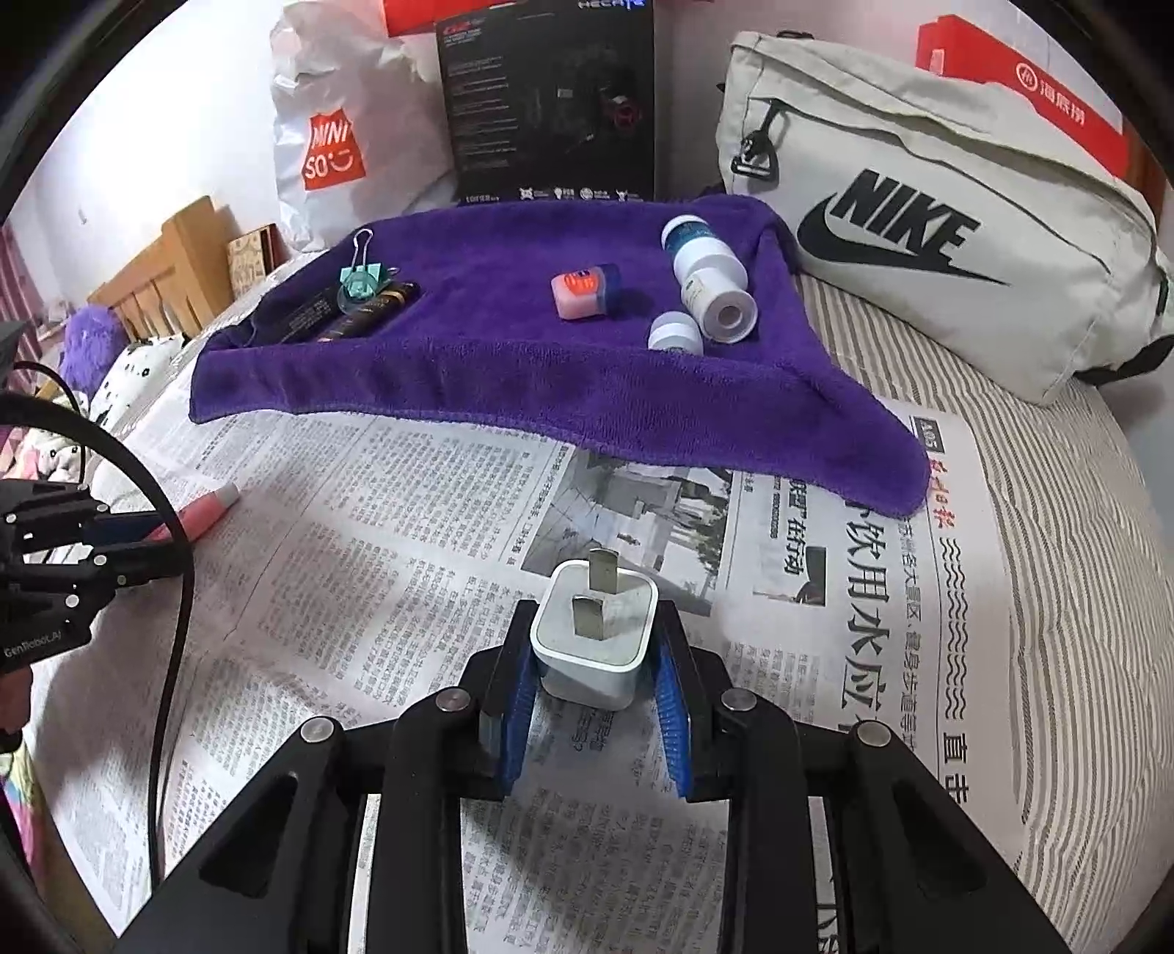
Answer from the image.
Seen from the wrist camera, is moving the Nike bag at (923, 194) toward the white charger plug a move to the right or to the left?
left
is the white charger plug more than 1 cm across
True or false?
true
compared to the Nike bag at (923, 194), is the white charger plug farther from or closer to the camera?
closer
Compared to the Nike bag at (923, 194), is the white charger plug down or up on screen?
down
